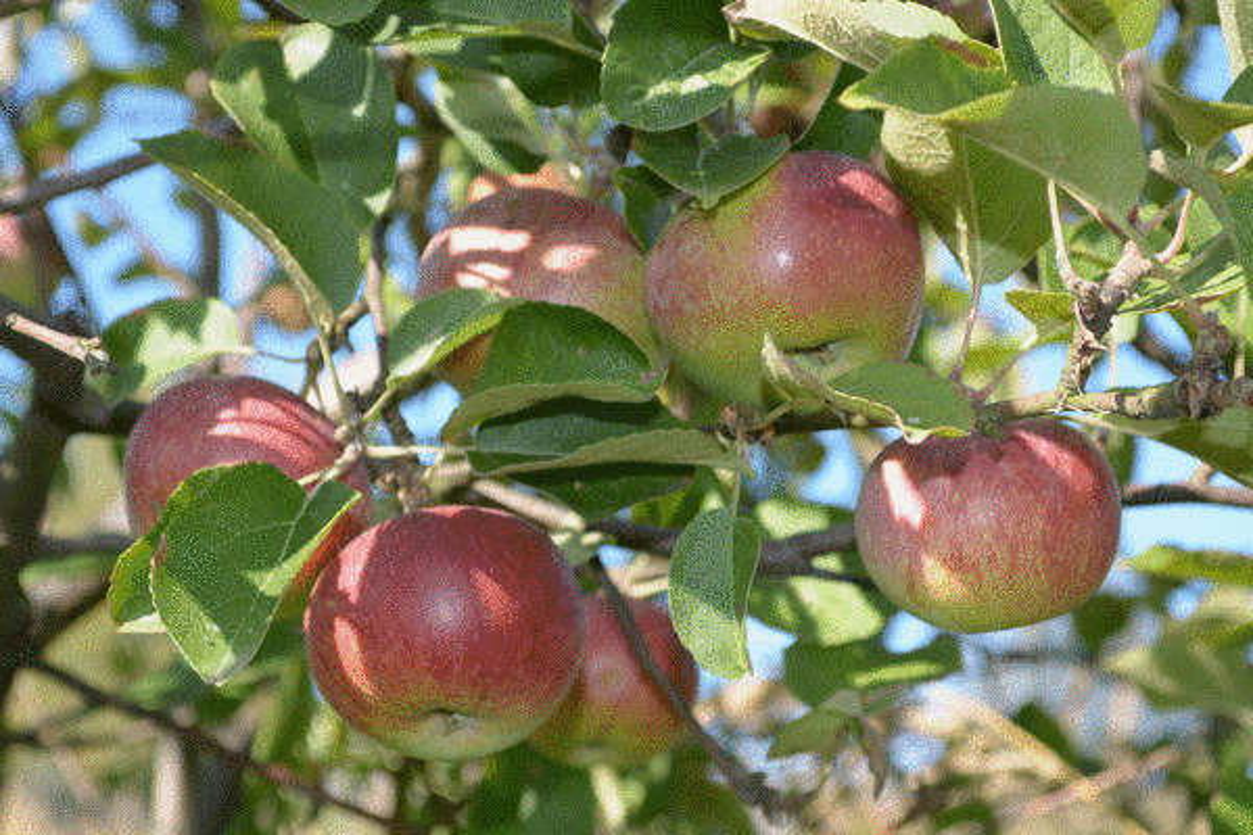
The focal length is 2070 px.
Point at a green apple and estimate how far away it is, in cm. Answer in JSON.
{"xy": [788, 274], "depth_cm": 55.2}
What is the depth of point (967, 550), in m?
0.54
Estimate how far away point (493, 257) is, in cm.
61.0
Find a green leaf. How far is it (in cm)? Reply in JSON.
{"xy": [1043, 134], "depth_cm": 45.8}
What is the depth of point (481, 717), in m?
0.58
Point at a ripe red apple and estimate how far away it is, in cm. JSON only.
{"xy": [445, 631], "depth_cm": 54.7}
